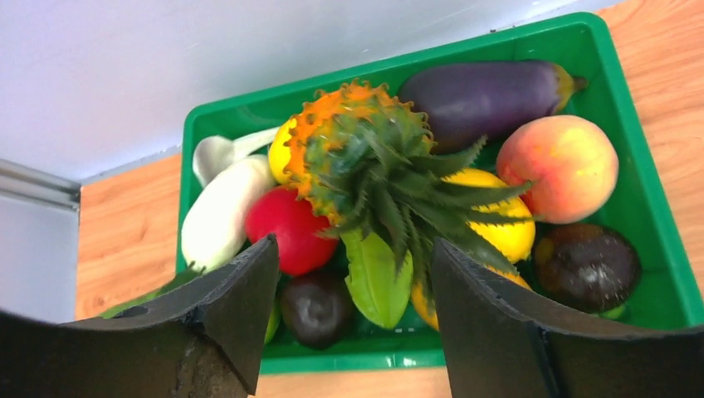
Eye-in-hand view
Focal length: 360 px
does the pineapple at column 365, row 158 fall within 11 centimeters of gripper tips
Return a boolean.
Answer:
True
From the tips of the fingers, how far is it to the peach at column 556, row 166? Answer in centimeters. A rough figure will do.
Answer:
17 centimeters.
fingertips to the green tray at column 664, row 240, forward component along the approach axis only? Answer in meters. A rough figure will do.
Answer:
0.04 meters.
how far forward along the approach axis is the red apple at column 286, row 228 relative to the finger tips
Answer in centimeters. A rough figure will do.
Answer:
7 centimeters.
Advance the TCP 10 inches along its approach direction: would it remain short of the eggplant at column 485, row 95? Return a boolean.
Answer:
False
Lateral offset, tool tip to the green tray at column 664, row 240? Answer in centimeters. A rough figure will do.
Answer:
Right: 19 centimeters.
